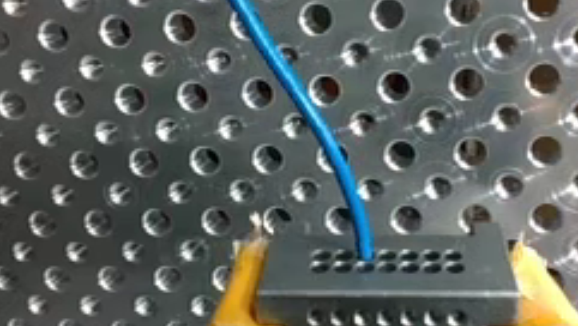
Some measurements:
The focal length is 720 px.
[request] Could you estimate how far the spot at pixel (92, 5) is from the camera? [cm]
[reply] 21.7 cm
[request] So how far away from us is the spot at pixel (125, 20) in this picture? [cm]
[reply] 21.5 cm
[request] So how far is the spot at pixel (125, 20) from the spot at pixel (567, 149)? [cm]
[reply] 13.0 cm
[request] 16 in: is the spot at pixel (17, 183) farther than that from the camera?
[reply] no
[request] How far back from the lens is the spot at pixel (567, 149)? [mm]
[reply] 189 mm
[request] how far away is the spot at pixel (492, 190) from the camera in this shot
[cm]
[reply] 19.9 cm
